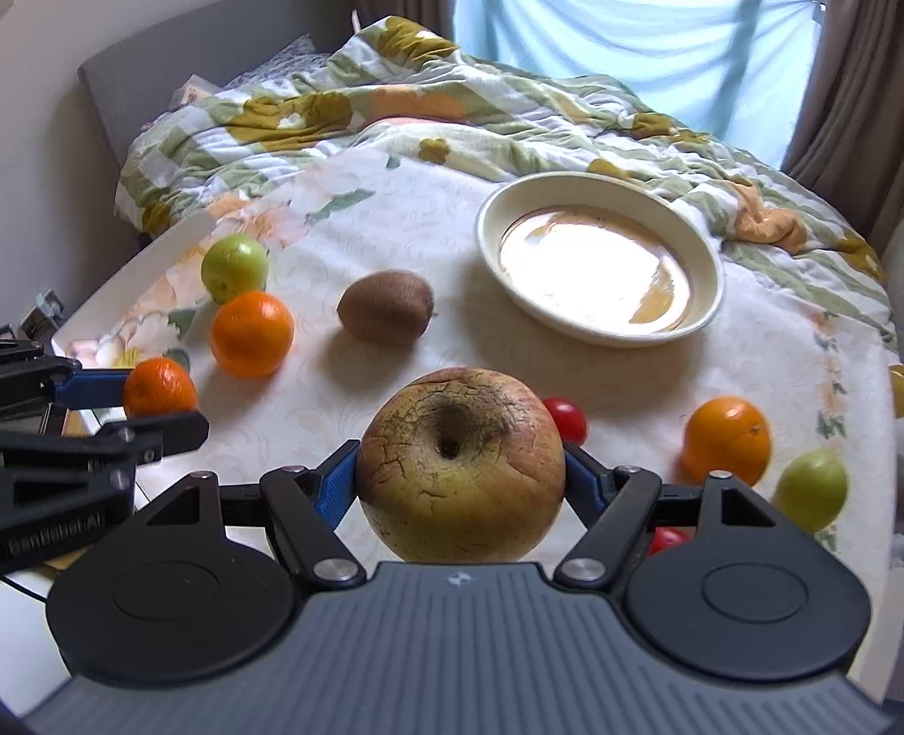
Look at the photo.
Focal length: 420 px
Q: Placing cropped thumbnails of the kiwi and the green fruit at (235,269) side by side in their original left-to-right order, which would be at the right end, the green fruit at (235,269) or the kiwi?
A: the kiwi
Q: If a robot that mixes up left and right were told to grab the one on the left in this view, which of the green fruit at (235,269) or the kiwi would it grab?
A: the kiwi
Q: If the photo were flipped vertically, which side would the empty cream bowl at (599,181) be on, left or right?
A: right
